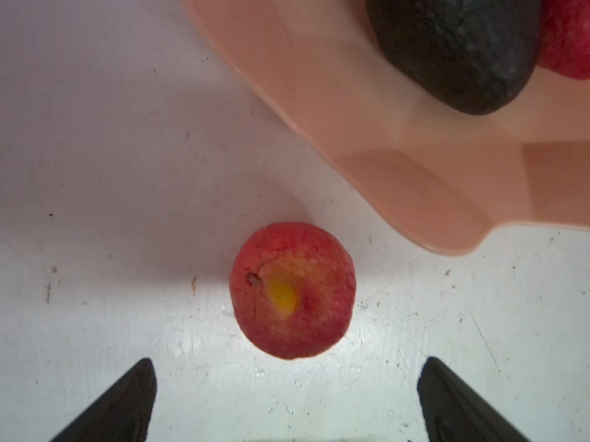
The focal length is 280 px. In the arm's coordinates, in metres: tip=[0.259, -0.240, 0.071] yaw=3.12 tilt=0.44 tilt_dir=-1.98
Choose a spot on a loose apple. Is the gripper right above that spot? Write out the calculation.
Loose apple: at (292, 290)
Where the gripper would land: (274, 351)
Gap right in the picture ≈ 0.007 m
Gap up in the picture ≈ 0.023 m
Picture right, in the arm's axes = (cos(yaw), sin(yaw)) = (cos(3.12), sin(3.12)) = (-1.000, 0.022)
Picture up, in the arm's axes = (-sin(yaw), cos(yaw)) = (-0.022, -1.000)
Move = gap right * picture right + gap up * picture up = 0.007 * (-1.000, 0.022) + 0.023 * (-0.022, -1.000) = (-0.008, -0.023) m
Target = tip + move = (0.259, -0.240) + (-0.008, -0.023) = (0.251, -0.263) m
Length of the move = sqrt((-0.008)^2 + (-0.023)^2) = 0.024 m
Lined up (within 0.02 m)? 0.024 >= 0.02, so no
